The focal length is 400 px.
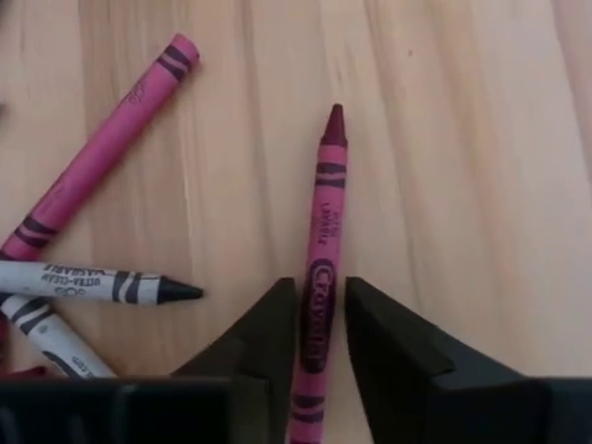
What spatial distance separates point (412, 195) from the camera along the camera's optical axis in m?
0.11

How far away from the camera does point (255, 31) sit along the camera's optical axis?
4.52 inches

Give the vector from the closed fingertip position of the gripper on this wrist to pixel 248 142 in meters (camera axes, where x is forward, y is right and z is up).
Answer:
(0.002, -0.021, 0.041)

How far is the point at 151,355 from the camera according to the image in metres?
0.10

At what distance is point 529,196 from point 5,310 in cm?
14.2

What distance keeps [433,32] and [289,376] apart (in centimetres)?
10.1

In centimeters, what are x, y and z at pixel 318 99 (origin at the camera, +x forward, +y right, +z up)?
(11.3, 0.6, 3.4)

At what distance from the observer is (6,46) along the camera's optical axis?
4.43 inches

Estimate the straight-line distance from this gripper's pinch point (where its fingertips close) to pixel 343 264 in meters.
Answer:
0.009

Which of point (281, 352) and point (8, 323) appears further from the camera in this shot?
point (8, 323)

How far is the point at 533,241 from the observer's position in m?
0.11

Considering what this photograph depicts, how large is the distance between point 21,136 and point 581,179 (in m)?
0.16

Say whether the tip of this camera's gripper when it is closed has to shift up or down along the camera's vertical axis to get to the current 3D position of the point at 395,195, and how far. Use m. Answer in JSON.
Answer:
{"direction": "up", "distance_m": 0.026}

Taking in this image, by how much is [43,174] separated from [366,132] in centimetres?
9.0

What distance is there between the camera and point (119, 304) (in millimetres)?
105

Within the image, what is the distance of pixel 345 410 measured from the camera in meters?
0.10

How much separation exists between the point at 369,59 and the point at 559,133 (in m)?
0.06

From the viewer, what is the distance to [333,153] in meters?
0.10

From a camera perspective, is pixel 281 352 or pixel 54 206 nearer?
pixel 281 352

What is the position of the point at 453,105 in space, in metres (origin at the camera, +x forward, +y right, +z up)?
(0.114, 0.044, 0.033)

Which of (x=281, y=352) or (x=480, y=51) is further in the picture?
(x=480, y=51)

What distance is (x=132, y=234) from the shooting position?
0.11 m

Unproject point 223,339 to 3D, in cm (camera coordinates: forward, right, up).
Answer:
(7.0, -1.3, -2.1)

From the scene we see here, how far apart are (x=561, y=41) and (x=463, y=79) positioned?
3.1 centimetres

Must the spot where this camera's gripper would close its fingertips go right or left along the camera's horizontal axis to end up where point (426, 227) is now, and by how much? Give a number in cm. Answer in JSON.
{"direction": "right", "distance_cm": 2.8}
